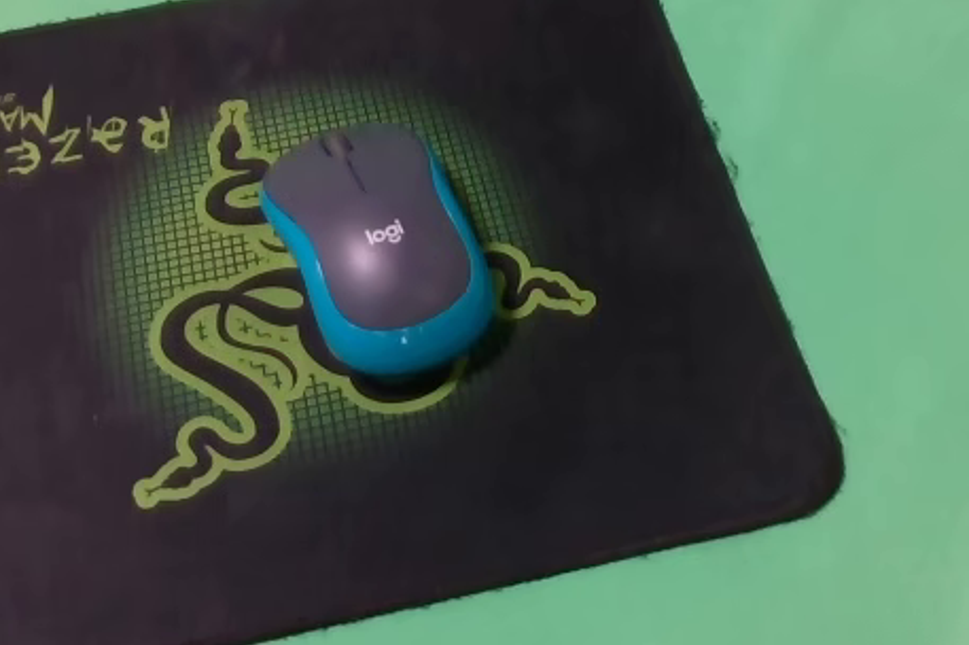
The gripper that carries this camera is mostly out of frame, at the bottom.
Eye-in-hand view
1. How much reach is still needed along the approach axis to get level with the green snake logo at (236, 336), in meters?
0.254 m
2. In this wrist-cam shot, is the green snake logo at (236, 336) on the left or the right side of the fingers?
Left
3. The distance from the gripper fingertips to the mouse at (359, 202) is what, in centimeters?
25.8 cm
